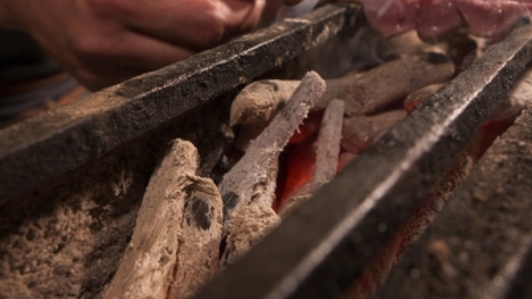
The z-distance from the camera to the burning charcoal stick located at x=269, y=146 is 30.0 cm.
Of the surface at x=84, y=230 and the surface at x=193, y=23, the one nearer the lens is the surface at x=84, y=230.
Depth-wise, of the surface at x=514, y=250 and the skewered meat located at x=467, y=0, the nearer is the surface at x=514, y=250.
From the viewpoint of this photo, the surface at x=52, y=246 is 25.6 cm away.
